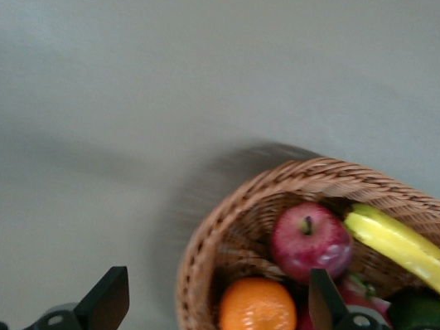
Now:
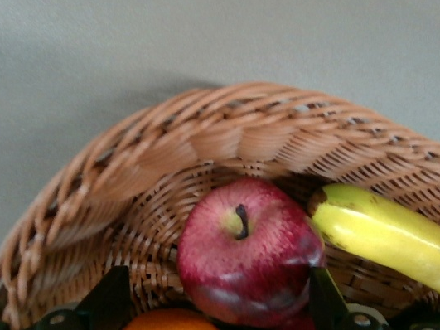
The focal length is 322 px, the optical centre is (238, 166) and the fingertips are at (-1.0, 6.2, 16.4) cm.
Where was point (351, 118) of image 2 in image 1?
[369, 176]
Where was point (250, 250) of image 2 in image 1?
[315, 240]
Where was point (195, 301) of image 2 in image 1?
[284, 267]
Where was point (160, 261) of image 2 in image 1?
[248, 249]
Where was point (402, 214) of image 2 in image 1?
[397, 224]
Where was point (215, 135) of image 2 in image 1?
[297, 183]
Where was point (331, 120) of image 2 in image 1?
[359, 177]
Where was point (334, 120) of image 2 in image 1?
[360, 177]
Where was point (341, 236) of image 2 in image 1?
[361, 233]
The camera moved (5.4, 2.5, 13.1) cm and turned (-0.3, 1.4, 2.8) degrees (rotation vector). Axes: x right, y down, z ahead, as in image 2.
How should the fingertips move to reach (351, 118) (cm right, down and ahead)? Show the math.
In image 1: (369, 176)
Lens distortion: small
With the camera's turn undone = (369, 176) rotated by (0.3, -1.4, -2.8) degrees = (360, 168)
Disparity in y = 168 - 118 = 50 px
Pixels from centre = 168 - 166 = 2 px
Depth = (focal length * move down - pixels from centre * move ahead) / disparity = (322 * 2.5 - 2 * 13.1) / 50 = (805 - 26.2) / 50 = 778.8 / 50 = 15.6 cm
Right of the camera = (x - centre x) * depth / focal length = (351 - 238) * 15.6 / 322 = 5.5 cm
Down from the camera = (y - centre y) * depth / focal length = (118 - 166) * 15.6 / 322 = -2.3 cm
From the fingertips = (right, down, depth) - fingertips = (5.5, -2.3, 15.6) - (-1.0, 6.2, 16.4) = (6.5, -8.5, -0.8) cm
Would closing now pinch that exact spot? no
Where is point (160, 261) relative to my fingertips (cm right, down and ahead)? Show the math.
In image 1: (248, 249)
Lens distortion: small
With the camera's turn undone = (248, 249) rotated by (0.3, -1.4, -2.8) degrees = (244, 247)
Disparity in x = 244 - 160 = 84 px
Pixels from centre = 244 - 238 = 6 px
Depth = (focal length * move right - pixels from centre * move ahead) / disparity = (322 * 5.4 - 6 * 13.1) / 84 = (1738.8 - 78.6) / 84 = 1660.2 / 84 = 19.8 cm
Right of the camera = (x - centre x) * depth / focal length = (160 - 238) * 19.8 / 322 = -4.8 cm
Down from the camera = (y - centre y) * depth / focal length = (261 - 166) * 19.8 / 322 = 5.8 cm
From the fingertips = (right, down, depth) - fingertips = (-4.8, 5.8, 19.8) - (-1.0, 6.2, 16.4) = (-3.8, -0.4, 3.4) cm
Would closing now pinch that exact spot? no
